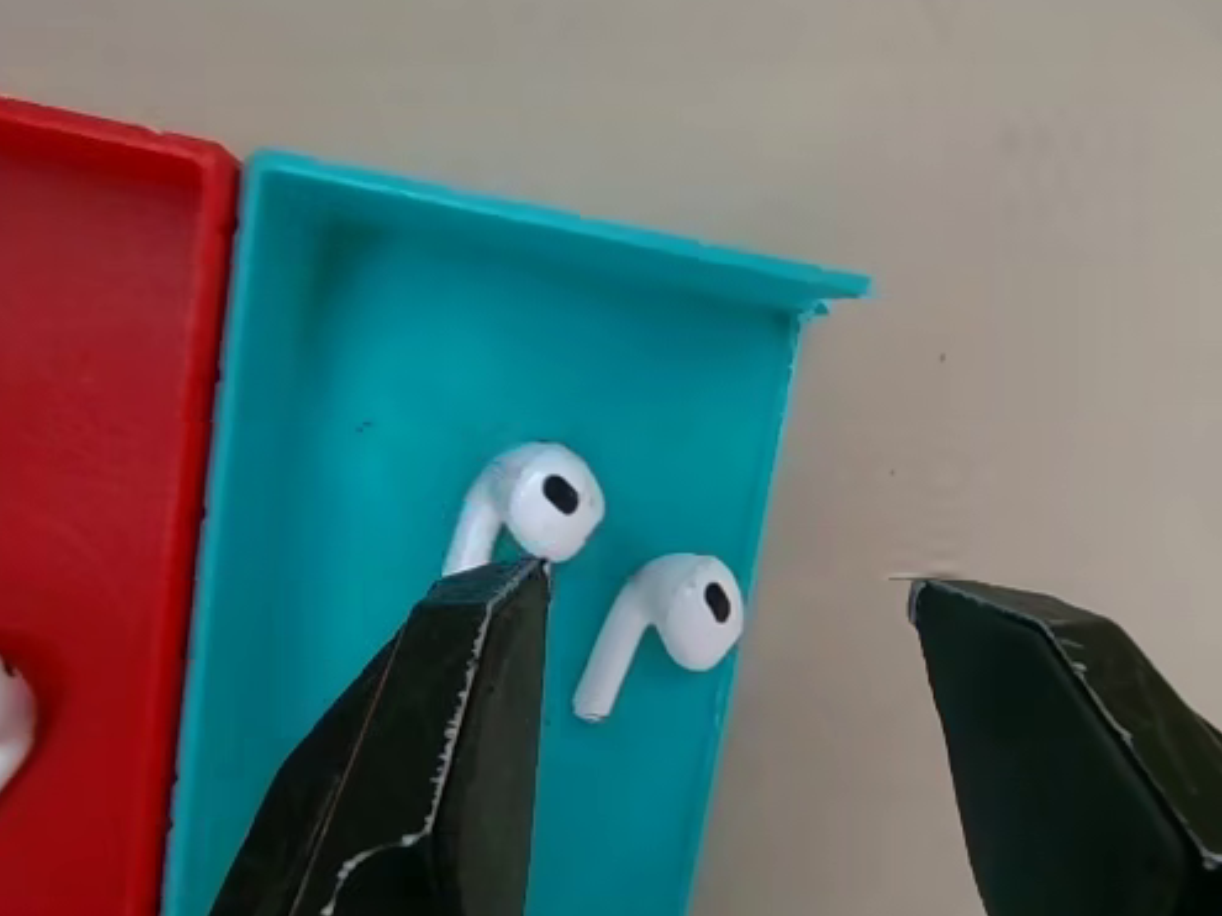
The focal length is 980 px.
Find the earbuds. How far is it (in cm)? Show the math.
Position in the image: (675, 611)
Endpoints: (590, 657), (740, 587)
Apparent size = √((740 - 590)² + (657 - 587)²) = 166 px
True size ≈ 2.4 cm
Depth = focal length · true size / apparent size = 980 · 2.4 / 166 = 14.2 cm
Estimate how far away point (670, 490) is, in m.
0.143
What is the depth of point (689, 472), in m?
0.142
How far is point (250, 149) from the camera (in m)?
0.126
